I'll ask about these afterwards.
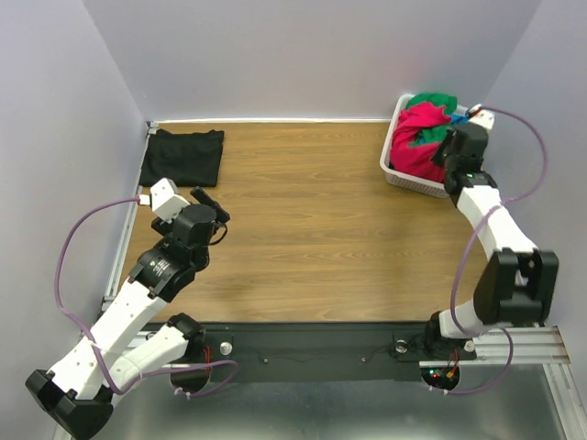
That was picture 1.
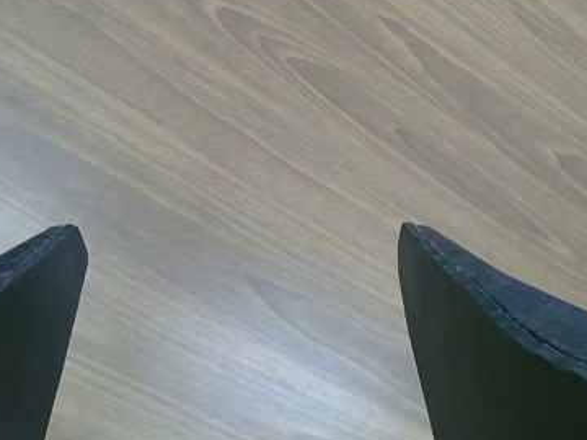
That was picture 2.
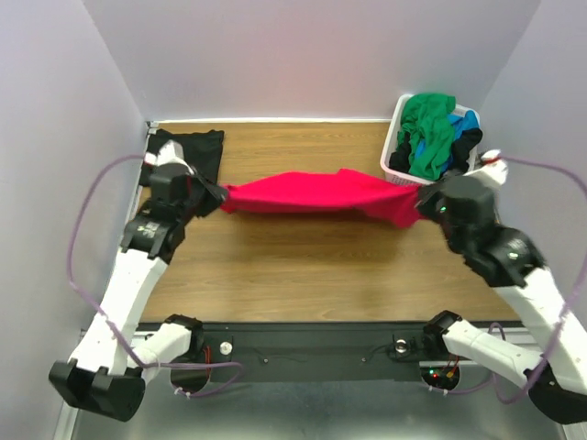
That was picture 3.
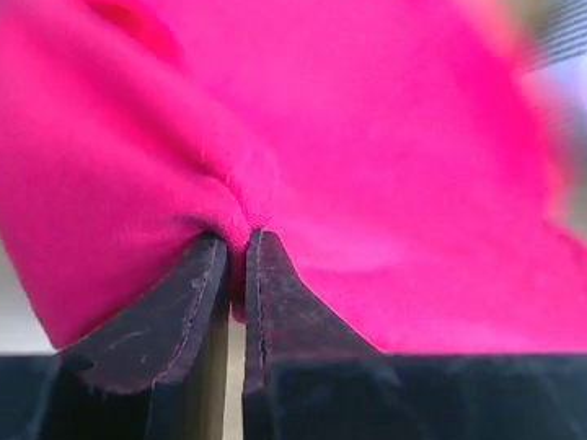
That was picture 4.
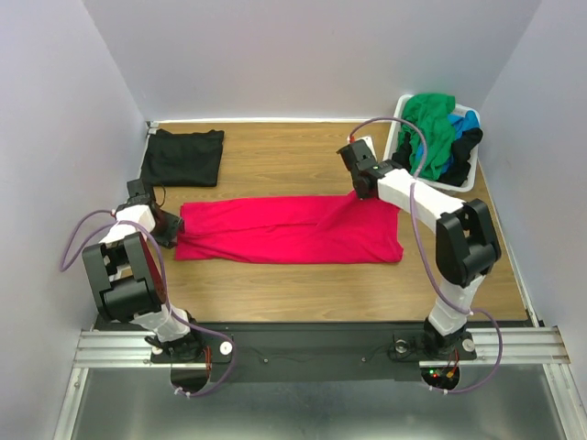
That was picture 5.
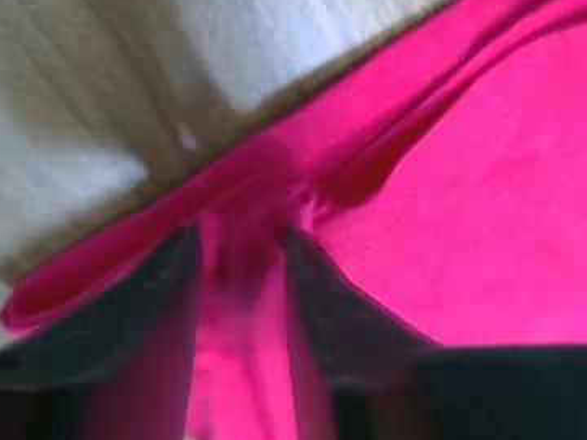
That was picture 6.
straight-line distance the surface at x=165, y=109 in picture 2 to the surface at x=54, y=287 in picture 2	10.3 inches
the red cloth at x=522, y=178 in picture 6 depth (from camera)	7.1 inches
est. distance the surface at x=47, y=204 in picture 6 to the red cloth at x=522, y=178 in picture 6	5.0 inches
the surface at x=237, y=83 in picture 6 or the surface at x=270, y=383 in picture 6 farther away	the surface at x=270, y=383 in picture 6
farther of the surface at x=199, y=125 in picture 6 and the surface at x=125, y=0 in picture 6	the surface at x=199, y=125 in picture 6
